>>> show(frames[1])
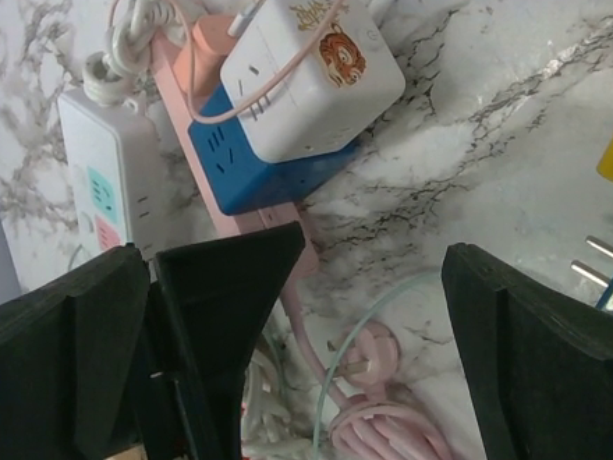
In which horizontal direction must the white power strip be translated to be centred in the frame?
Right
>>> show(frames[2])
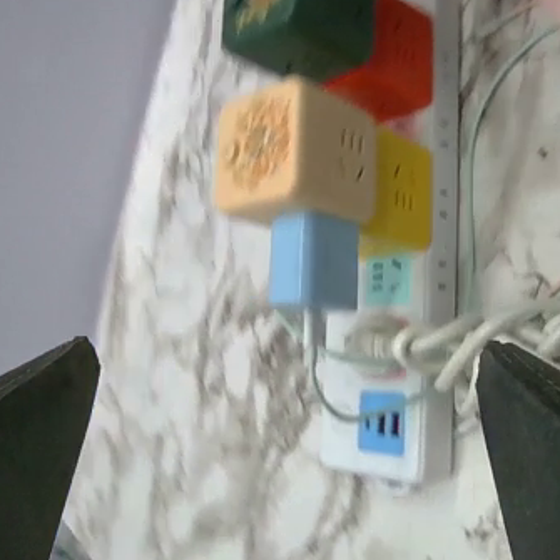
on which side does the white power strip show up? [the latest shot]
Right
